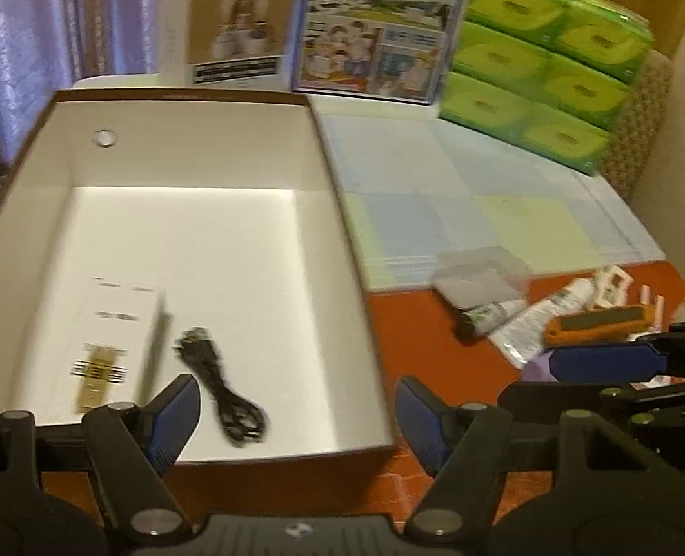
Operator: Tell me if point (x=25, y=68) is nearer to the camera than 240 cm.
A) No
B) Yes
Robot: B
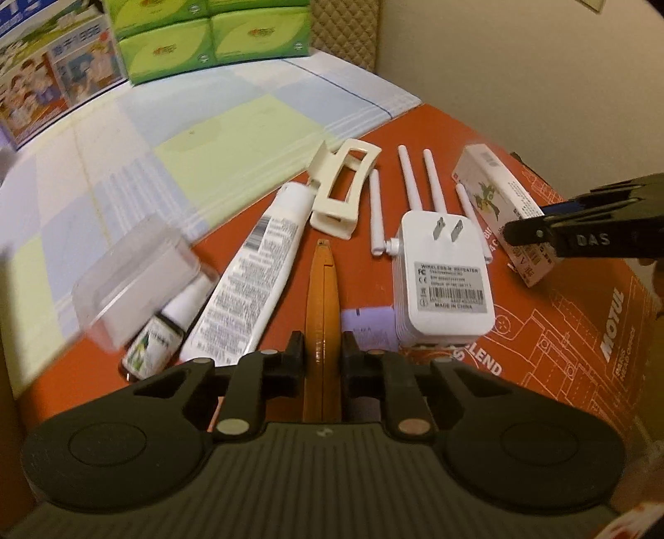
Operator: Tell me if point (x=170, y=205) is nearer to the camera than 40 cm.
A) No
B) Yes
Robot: B
